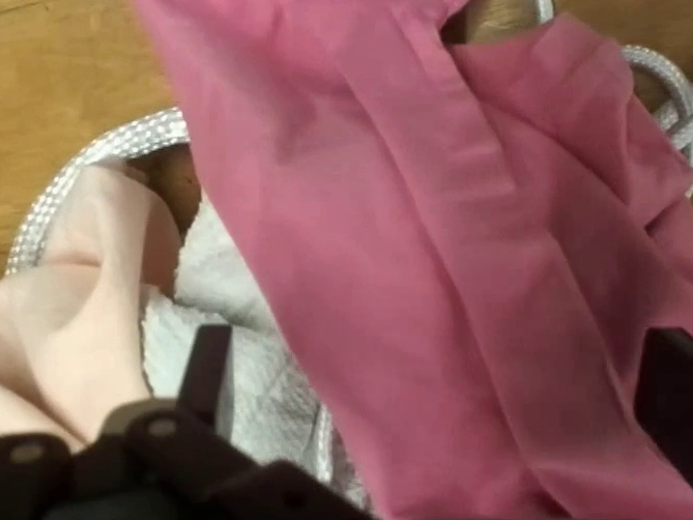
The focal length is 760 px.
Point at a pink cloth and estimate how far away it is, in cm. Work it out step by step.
Position in the image: (417, 203)
Endpoints: (266, 295), (635, 96)
Apparent span = sqrt((635 - 266)^2 + (295 - 96)^2) = 419 px
True span ≈ 11.5 cm
Distance from the camera = focal length * true span / apparent span = 760 * 11.5 / 419 = 20.9 cm
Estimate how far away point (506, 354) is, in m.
0.182
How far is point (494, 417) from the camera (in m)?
0.186
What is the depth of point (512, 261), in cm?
18.3
